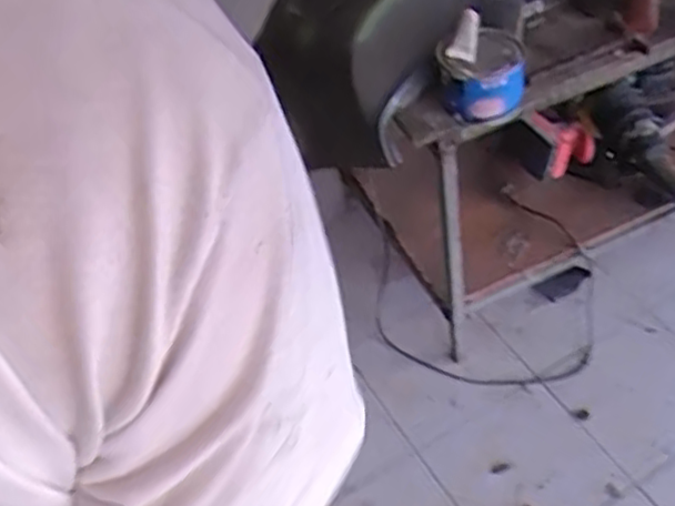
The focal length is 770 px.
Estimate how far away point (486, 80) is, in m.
1.107
